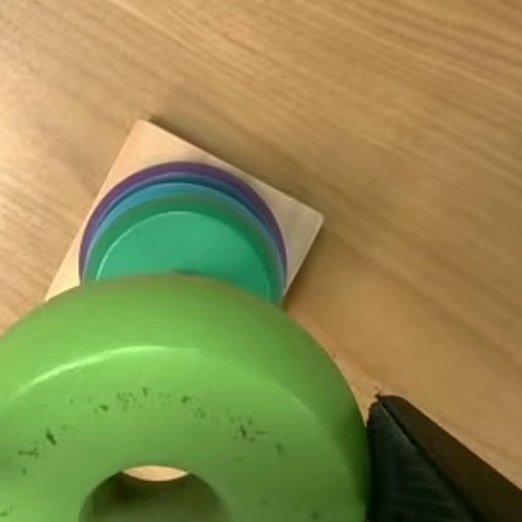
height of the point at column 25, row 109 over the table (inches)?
0.0 inches
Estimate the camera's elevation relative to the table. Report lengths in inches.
12.0 inches
